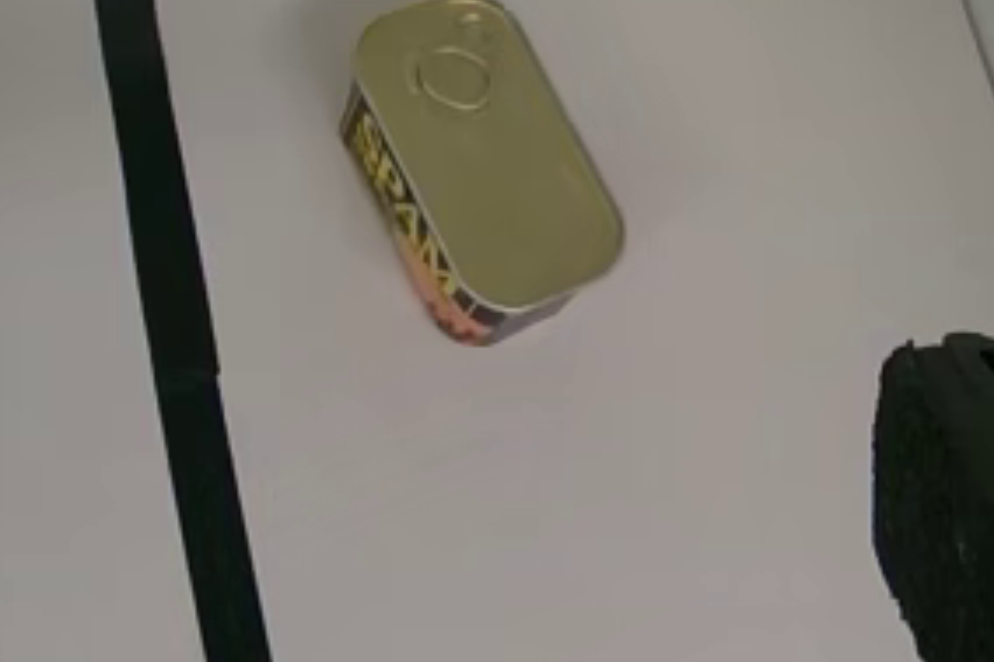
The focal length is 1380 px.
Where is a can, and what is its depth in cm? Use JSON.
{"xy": [498, 211], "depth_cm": 40.5}
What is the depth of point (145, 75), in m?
0.44
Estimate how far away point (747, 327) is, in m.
0.47
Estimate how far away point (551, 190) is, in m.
0.41
